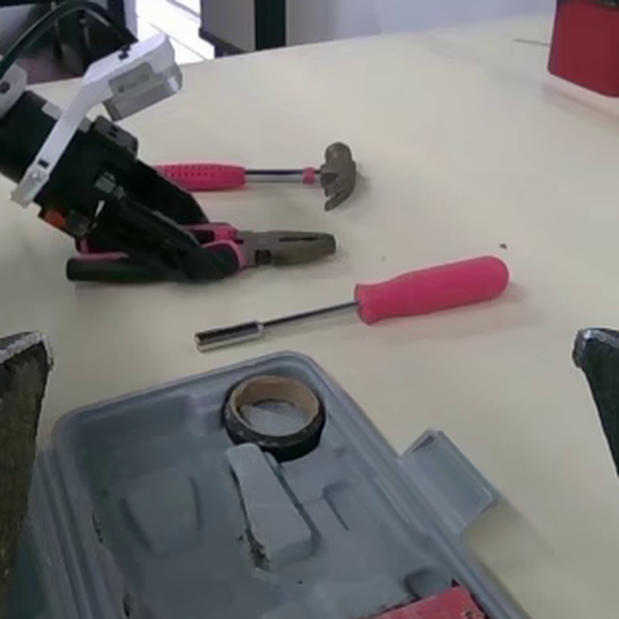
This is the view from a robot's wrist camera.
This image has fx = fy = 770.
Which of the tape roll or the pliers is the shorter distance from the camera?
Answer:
the tape roll
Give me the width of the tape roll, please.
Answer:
about 4 cm
